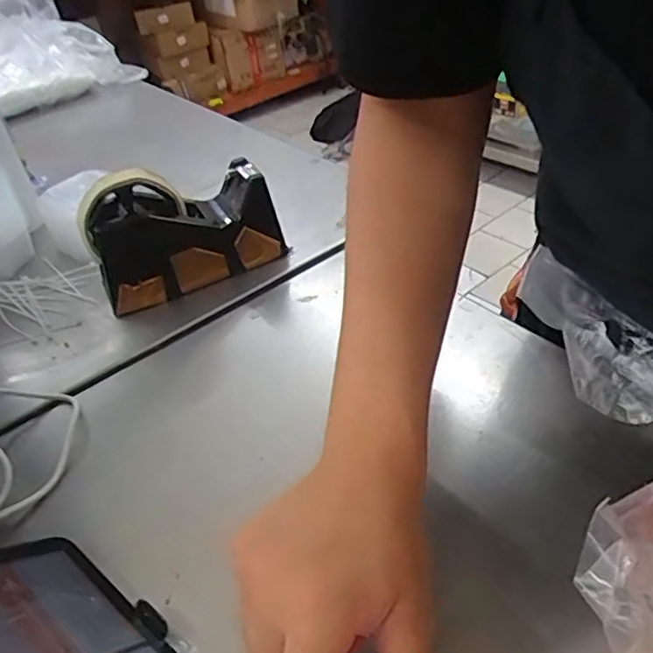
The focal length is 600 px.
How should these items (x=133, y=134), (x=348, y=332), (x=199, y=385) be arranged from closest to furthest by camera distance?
1. (x=348, y=332)
2. (x=199, y=385)
3. (x=133, y=134)

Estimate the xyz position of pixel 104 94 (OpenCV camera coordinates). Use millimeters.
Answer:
(-372, -390, 1012)

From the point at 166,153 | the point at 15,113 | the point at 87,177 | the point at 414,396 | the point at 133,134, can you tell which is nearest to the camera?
the point at 414,396

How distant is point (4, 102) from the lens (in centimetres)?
93.6

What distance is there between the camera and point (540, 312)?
0.375m

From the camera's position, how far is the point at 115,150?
105.6 cm

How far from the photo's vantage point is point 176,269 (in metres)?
0.508

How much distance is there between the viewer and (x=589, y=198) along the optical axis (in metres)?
0.263

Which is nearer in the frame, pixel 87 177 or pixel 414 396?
pixel 414 396

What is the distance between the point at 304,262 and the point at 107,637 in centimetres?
34.4

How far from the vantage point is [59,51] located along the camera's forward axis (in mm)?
1015

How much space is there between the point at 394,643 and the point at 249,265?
37.6 cm

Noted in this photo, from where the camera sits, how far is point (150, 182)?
49.5 centimetres

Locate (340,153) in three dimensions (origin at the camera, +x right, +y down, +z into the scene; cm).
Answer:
(6.3, -75.8, 264.6)

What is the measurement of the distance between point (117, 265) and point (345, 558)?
0.344 m

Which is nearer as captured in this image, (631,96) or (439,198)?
(631,96)

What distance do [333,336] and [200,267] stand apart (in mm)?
142

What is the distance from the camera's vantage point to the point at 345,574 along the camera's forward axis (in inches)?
8.61

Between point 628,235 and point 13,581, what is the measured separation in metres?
0.325

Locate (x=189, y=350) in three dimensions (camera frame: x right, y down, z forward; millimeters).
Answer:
(-106, 19, 467)

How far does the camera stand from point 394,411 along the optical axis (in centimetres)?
27.6

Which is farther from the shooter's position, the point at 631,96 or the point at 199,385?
the point at 199,385

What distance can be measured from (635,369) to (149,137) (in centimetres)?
101.5
